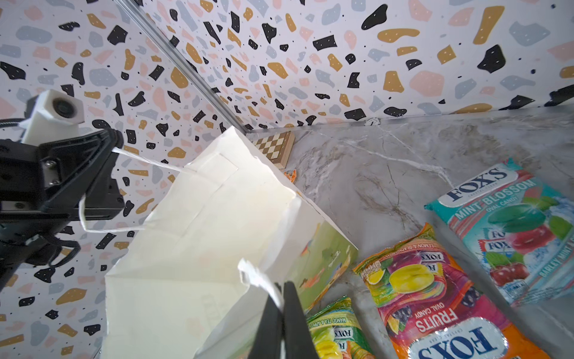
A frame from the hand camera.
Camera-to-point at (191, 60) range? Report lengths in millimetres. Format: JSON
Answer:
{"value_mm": 704}
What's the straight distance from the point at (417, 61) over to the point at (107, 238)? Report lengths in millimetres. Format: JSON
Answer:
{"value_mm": 938}
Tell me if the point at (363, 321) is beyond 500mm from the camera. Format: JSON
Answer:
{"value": false}
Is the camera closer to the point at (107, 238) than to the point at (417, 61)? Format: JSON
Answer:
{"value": false}
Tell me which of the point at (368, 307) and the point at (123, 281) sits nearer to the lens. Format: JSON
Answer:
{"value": "point at (123, 281)"}
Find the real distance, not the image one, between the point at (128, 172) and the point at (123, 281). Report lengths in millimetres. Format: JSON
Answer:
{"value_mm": 573}
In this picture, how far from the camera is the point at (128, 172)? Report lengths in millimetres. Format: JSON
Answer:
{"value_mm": 666}
